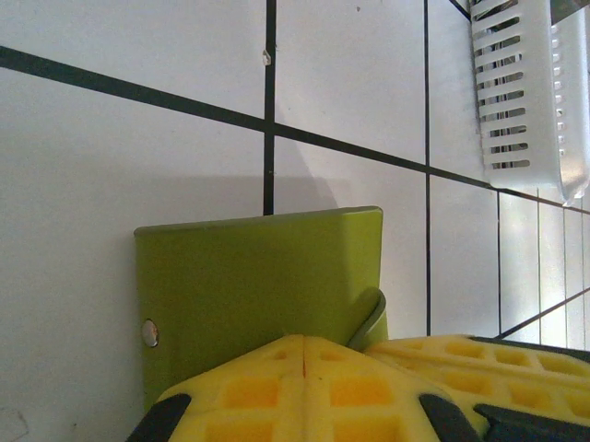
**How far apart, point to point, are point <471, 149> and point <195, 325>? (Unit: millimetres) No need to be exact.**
199

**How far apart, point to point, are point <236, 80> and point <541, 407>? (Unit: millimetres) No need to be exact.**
108

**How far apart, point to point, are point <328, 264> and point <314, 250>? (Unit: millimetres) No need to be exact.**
7

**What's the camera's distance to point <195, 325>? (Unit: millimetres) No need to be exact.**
76

